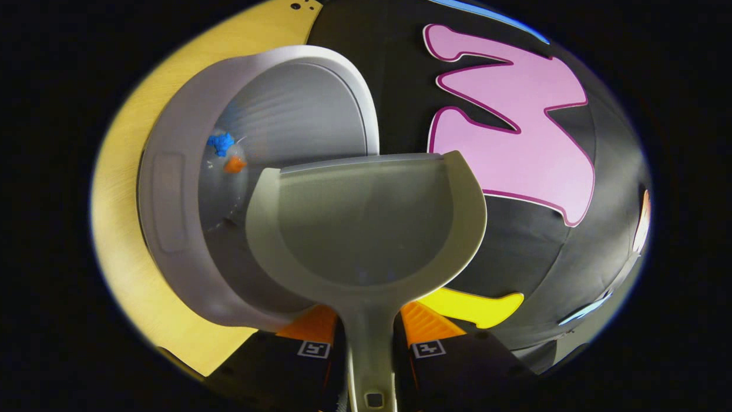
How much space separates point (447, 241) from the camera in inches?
5.97

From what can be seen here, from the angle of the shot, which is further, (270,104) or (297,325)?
(270,104)

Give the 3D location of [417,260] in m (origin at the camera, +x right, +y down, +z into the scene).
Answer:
(0.045, 0.053, 0.151)

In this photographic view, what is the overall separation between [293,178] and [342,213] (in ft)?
0.234

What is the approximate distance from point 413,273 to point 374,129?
0.546 ft

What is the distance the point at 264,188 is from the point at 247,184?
7.4 cm

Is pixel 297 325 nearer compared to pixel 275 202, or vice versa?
pixel 297 325

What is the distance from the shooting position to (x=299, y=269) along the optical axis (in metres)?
0.148

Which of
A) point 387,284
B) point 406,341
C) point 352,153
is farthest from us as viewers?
point 352,153

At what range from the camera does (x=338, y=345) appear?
7.1 cm

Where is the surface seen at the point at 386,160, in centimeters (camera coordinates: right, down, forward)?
(2.1, -5.2, 18.5)

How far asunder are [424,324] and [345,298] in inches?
2.28

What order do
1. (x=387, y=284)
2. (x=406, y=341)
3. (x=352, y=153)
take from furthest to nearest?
1. (x=352, y=153)
2. (x=387, y=284)
3. (x=406, y=341)

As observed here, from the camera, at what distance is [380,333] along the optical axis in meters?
0.086

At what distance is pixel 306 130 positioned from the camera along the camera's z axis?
0.185m

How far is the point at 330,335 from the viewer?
0.078 meters

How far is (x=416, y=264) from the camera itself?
0.149 meters

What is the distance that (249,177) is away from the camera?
8.50 inches

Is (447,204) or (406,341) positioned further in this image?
(447,204)

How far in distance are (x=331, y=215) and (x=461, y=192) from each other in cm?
12.6

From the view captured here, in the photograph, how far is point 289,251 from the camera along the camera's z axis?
0.162 meters

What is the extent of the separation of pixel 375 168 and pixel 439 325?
16.2 centimetres

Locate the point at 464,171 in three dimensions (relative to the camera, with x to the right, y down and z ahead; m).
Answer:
(0.095, -0.039, 0.161)
